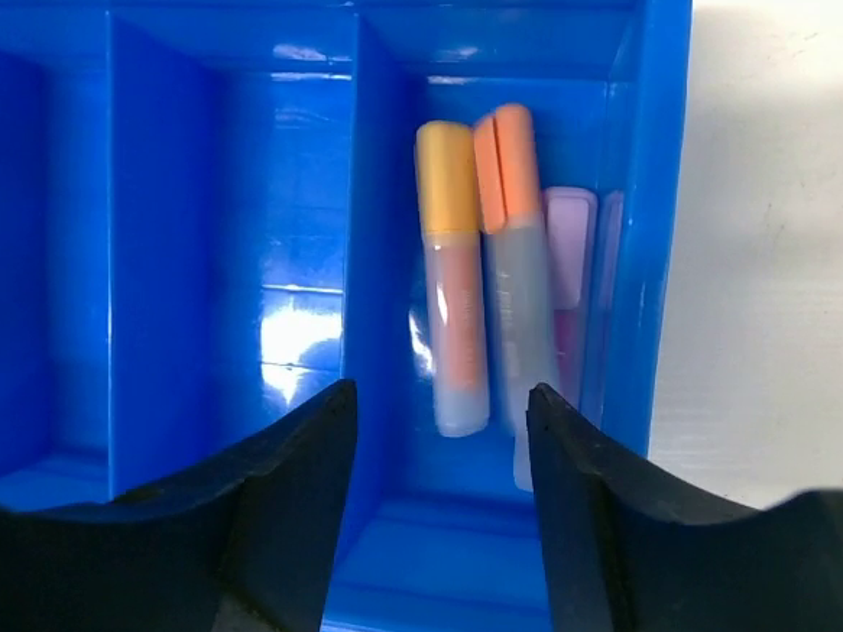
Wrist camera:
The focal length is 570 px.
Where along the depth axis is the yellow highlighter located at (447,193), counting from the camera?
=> 20.3 cm
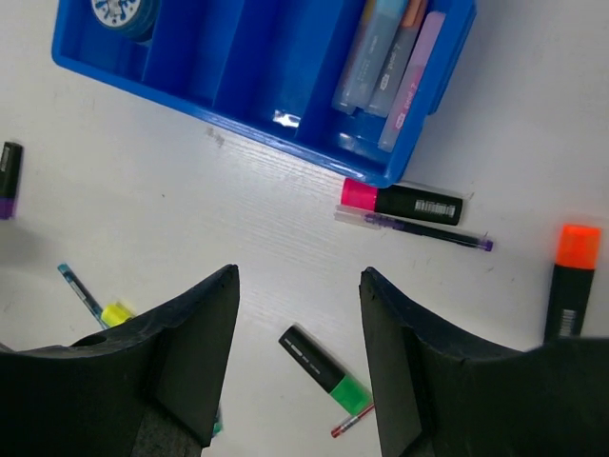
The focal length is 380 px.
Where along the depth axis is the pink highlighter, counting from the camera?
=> 29.9 cm
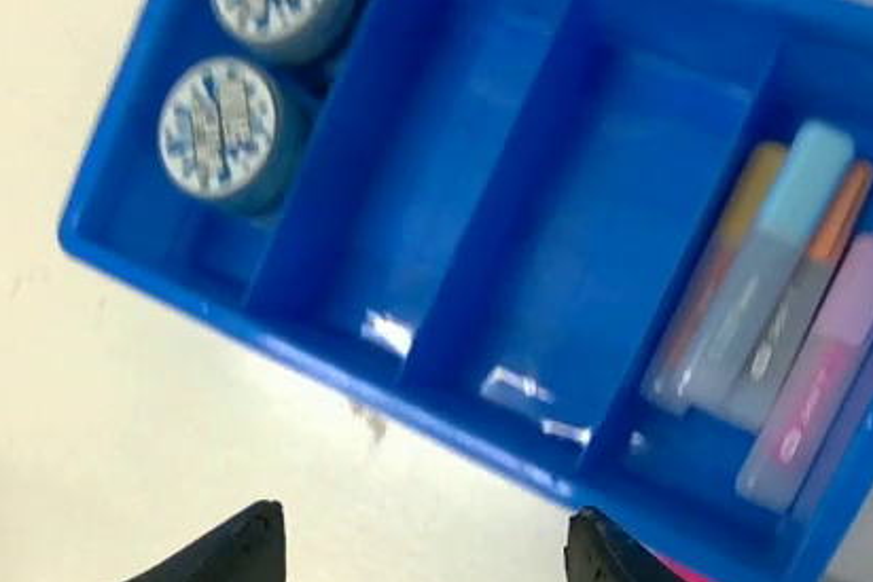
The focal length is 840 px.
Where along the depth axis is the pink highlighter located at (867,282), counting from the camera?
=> 32.8 cm
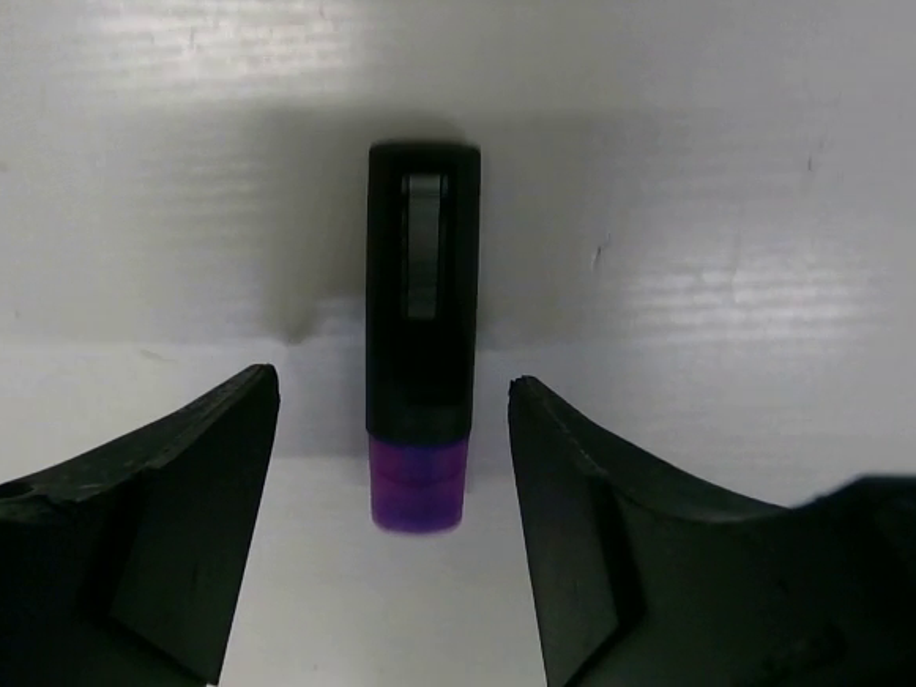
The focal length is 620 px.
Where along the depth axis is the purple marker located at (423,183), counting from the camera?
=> 13.1 cm
